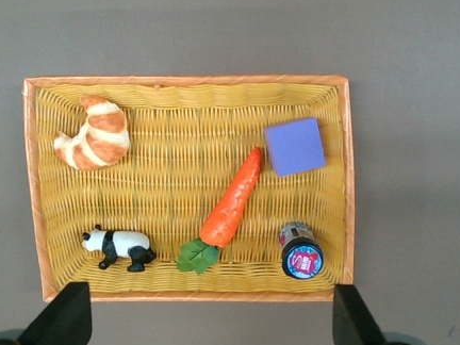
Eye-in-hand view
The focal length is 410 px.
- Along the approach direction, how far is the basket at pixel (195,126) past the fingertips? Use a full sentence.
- Projected onto the approach axis, the distance from the fingertips to the basket at pixel (195,126) comes to 40.2 centimetres.
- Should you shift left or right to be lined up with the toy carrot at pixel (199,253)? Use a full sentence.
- The lateral correction needed for the toy carrot at pixel (199,253) is to the left.
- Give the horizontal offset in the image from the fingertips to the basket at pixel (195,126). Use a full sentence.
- The arm's lateral step to align the jaws with the basket at pixel (195,126) is 4.8 centimetres to the left.
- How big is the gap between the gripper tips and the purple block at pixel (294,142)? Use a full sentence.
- Distance from the claw tips to the purple block at pixel (294,142) is estimated at 35.0 centimetres.
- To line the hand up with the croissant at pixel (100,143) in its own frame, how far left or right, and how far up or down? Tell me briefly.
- It's 16.0 centimetres to the left and 4.3 centimetres up.
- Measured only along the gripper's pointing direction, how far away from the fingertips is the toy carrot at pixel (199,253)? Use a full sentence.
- The forward distance from the fingertips along the gripper's pointing direction to the toy carrot at pixel (199,253) is 36.8 centimetres.
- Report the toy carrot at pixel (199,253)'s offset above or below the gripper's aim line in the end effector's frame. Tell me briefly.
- Move 10.3 centimetres down.
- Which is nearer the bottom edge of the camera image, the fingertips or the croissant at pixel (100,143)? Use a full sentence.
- The fingertips are closer to the bottom edge than the croissant at pixel (100,143).
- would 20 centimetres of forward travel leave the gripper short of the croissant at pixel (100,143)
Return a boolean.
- true
